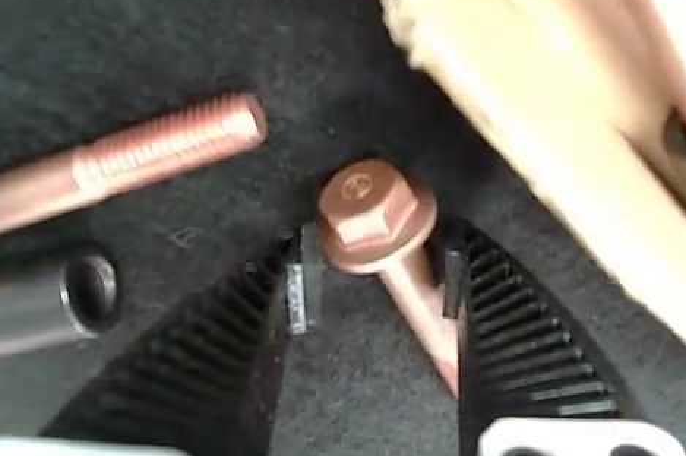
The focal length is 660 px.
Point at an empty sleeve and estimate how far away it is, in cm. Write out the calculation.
Location: (21, 310)
Edges: (8, 267), (26, 351)
Size in the image = sqrt((26 - 8)^2 + (351 - 267)^2) = 86 px
Actual size ≈ 1.8 cm
Distance from the camera = focal length * actual size / size in the image = 660 * 1.8 / 86 = 13.8 cm
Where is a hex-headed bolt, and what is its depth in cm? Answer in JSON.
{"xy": [376, 218], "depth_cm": 11.3}
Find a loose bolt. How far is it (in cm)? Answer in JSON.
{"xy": [138, 167], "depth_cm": 11.7}
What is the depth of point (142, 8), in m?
0.11
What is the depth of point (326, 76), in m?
0.12
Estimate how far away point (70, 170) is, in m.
0.12
